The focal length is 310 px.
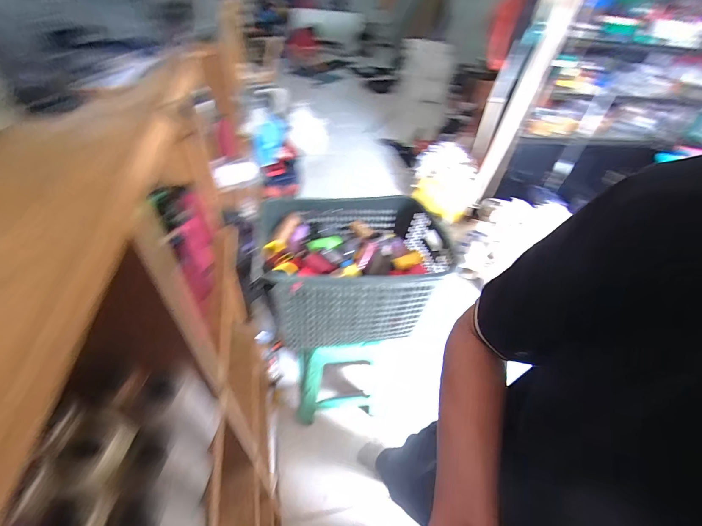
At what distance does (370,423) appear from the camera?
50.66 inches

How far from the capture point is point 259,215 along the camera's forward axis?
0.974m

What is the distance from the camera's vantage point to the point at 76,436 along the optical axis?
0.243 m

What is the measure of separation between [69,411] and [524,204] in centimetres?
227.7

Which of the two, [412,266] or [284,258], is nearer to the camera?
[284,258]

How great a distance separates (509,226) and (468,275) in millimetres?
371

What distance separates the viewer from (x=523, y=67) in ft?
5.547

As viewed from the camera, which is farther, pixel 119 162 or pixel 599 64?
pixel 599 64

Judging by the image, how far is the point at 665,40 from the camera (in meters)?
1.815

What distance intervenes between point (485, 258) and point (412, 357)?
694mm

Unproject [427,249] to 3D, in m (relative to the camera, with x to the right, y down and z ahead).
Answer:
(0.252, -0.045, 1.016)

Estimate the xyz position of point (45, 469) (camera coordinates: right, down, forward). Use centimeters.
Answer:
(-22.6, 15.3, 22.8)

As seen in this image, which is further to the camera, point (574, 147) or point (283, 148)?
point (574, 147)

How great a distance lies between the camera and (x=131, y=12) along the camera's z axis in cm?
31.1

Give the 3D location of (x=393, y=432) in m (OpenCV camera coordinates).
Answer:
(0.188, 0.742, 1.345)

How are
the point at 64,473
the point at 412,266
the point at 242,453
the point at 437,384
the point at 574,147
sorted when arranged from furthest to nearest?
the point at 574,147 > the point at 437,384 > the point at 412,266 > the point at 242,453 > the point at 64,473

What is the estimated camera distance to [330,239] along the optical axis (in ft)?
3.164

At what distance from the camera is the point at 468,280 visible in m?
1.870

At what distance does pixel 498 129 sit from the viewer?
2.091 m

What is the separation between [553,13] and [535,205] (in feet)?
3.312

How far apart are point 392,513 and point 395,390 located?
46.6 cm

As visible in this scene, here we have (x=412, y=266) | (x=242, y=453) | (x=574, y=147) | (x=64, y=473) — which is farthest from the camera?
(x=574, y=147)

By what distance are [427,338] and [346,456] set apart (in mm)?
724
